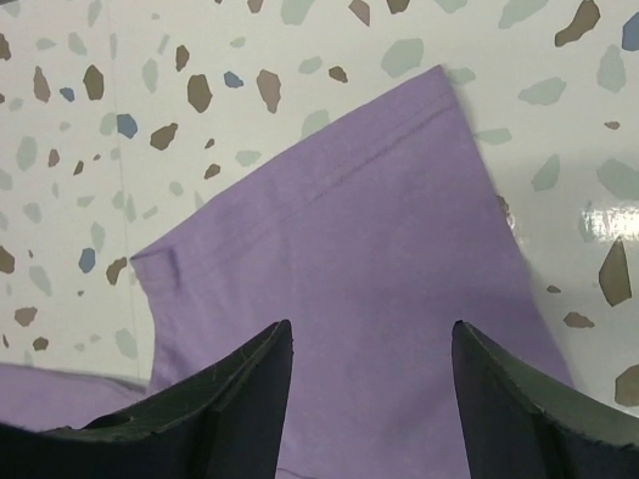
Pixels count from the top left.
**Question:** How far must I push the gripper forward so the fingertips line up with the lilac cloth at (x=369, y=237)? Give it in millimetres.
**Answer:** 71 millimetres

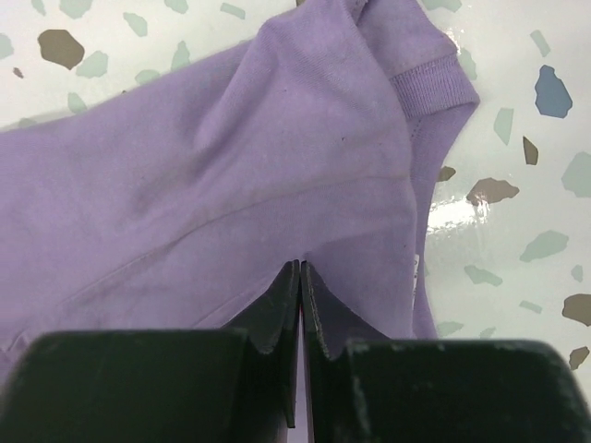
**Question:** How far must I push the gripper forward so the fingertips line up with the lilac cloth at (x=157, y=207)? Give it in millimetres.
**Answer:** 31 millimetres

